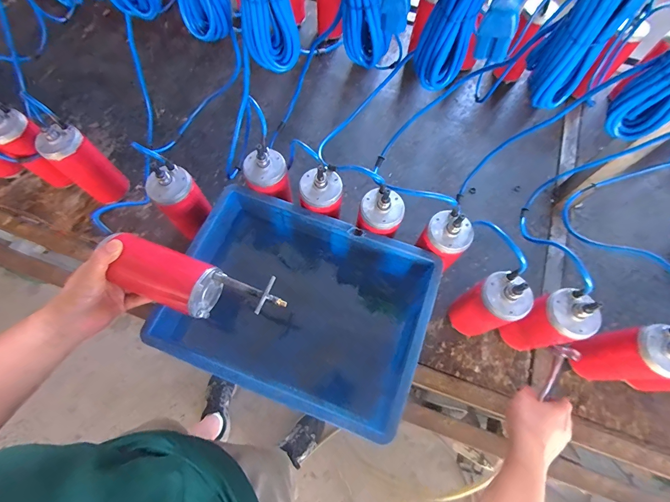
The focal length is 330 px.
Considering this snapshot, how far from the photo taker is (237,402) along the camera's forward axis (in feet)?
4.248

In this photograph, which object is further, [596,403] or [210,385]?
[210,385]

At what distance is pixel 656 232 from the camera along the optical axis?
0.709m

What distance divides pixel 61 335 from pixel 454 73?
0.615 meters

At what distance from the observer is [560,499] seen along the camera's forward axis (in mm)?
1164

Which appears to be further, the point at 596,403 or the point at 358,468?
the point at 358,468

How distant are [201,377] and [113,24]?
117.7 cm

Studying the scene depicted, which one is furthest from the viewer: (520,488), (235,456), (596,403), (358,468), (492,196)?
(358,468)

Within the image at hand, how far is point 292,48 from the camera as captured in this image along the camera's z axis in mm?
447

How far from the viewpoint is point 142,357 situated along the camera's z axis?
1.323 m

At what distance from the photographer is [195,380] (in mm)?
1287

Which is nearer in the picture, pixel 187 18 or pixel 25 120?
pixel 187 18

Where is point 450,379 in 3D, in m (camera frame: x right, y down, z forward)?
(0.212, 0.238, 0.607)

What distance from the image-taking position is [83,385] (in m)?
1.243

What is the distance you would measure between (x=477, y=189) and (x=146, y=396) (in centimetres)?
135.4

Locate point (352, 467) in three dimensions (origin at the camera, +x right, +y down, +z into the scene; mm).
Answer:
(66, 799, 1214)

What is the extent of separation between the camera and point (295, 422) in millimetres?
1253

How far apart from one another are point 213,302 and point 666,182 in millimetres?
1021

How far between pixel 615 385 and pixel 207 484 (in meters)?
0.704

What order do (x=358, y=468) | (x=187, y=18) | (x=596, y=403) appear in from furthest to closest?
(x=358, y=468) > (x=596, y=403) > (x=187, y=18)

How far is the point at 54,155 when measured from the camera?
1.881 ft

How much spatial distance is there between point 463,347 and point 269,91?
2.456ft

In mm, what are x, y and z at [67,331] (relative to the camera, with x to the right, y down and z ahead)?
(-354, 107, 436)
